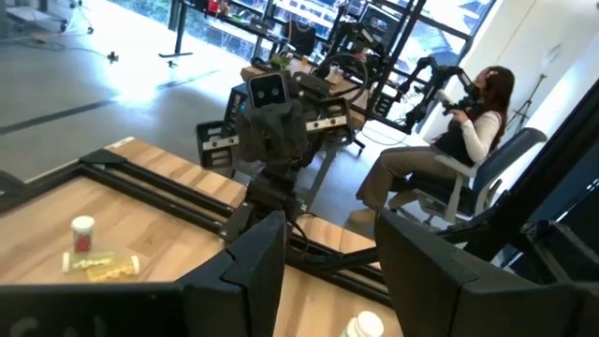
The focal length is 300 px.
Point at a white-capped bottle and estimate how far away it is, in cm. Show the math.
Location: (367, 319)
Edges: (348, 323), (382, 323)
Size in the image = 382 - 348 = 34 px
Physical size ≈ 4.8 cm
Distance = focal length * physical size / size in the image = 300 * 4.8 / 34 = 42.4 cm
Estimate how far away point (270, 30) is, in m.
3.986
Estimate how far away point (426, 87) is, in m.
1.878
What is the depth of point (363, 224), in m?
2.335
